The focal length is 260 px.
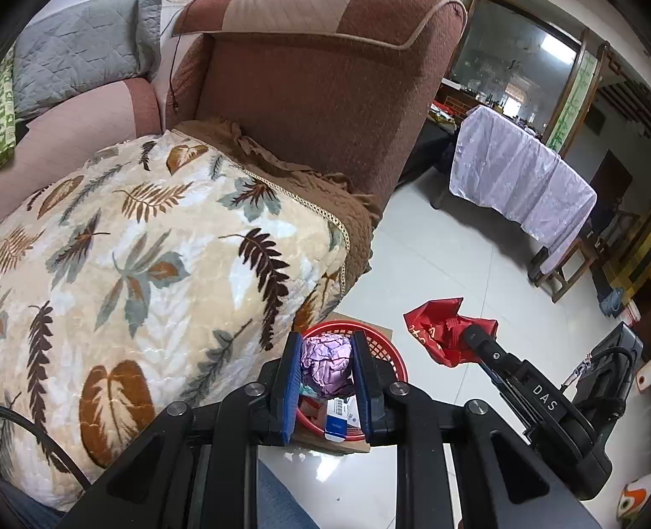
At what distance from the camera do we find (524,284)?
1.268 meters

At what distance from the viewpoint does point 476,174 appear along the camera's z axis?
1.291 metres

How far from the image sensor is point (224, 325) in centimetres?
29.3

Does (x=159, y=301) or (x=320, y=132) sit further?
(x=320, y=132)

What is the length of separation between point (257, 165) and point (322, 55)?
0.973 ft

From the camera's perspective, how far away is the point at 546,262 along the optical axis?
3.873ft

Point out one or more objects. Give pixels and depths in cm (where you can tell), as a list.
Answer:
- white-covered table (519, 177): 112.1 cm
- brown armchair (329, 88): 46.4 cm
- red basket (382, 354)
- leaf blanket (139, 265): 29.6 cm

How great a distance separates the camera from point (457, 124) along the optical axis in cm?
175.2

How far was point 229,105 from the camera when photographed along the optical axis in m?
0.635

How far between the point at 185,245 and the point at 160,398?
214 millimetres

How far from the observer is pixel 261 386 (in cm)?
7.8

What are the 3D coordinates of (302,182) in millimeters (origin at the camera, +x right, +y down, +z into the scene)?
(-48, -169, 515)

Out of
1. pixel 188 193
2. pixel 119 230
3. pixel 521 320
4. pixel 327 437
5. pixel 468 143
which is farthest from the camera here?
pixel 468 143

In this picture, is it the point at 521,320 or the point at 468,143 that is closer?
the point at 521,320

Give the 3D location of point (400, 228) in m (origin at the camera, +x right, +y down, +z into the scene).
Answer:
(0.383, -0.185, 1.290)

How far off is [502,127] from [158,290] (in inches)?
63.64

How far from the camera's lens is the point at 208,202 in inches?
16.42

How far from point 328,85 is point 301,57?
0.113 meters
